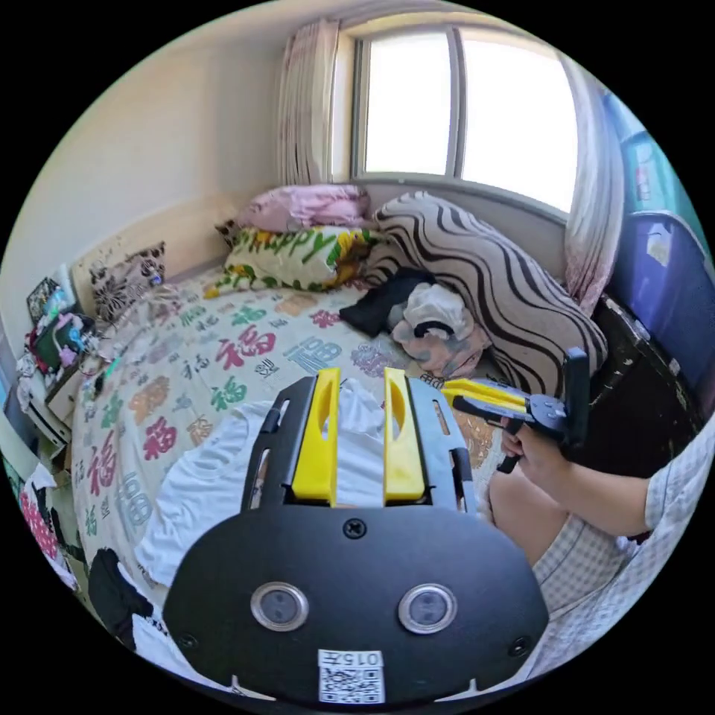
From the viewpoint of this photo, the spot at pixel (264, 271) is 101.9 cm away.
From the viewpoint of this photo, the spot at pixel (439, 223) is 64.6 cm away.
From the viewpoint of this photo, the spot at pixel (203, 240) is 126.8 cm away.
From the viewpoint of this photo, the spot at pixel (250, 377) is 56.6 cm away.
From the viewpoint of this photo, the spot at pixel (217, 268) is 134.3 cm away.
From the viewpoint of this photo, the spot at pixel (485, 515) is 32.2 cm away.
